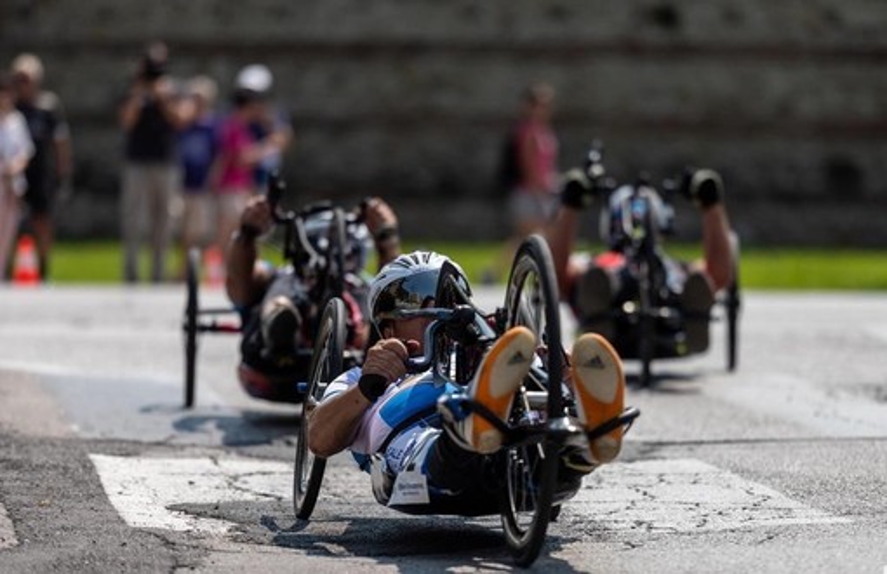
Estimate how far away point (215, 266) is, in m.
24.984
